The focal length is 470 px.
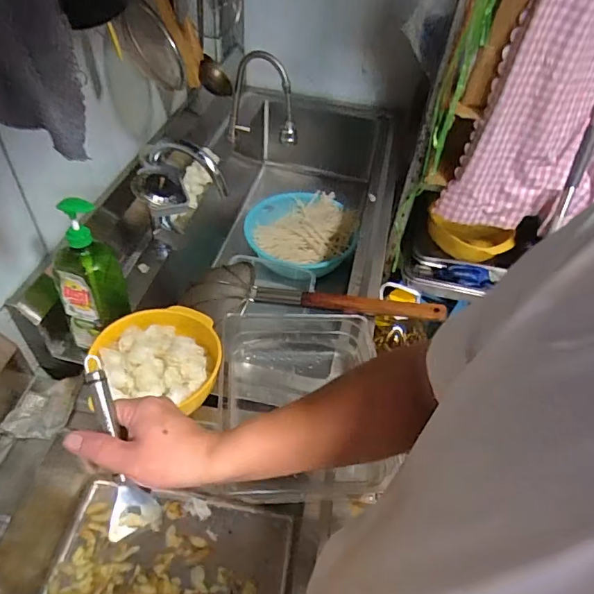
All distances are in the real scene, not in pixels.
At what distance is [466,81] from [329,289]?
686mm

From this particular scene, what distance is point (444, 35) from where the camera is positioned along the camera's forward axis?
1.08 meters

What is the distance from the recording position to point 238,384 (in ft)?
2.70

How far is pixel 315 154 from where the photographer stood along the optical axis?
1844 mm

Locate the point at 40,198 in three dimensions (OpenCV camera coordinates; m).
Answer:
(-0.495, -0.190, 0.905)

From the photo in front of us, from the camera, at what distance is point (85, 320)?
797 mm

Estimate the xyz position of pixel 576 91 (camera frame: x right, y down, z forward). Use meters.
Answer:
(0.682, -0.503, 1.144)

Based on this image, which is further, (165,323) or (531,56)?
(531,56)

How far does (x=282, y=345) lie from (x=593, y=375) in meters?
0.66

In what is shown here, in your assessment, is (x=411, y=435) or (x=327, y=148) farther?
(x=327, y=148)

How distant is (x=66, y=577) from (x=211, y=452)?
597 mm

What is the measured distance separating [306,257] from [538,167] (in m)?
0.68

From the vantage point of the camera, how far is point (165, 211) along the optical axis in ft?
2.89

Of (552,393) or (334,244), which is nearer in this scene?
(552,393)

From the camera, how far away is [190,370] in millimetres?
746

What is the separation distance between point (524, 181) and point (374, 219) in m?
0.42

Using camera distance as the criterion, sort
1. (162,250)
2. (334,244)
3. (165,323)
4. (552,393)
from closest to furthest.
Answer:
(552,393) → (165,323) → (162,250) → (334,244)

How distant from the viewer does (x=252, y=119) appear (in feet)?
4.98

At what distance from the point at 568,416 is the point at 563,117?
47.52 inches

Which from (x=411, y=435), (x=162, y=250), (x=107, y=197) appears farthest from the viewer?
(x=162, y=250)

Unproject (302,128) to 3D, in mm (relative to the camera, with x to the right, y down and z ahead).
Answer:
(22, -615, 1712)

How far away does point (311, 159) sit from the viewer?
186.7 centimetres

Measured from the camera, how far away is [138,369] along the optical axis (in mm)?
731
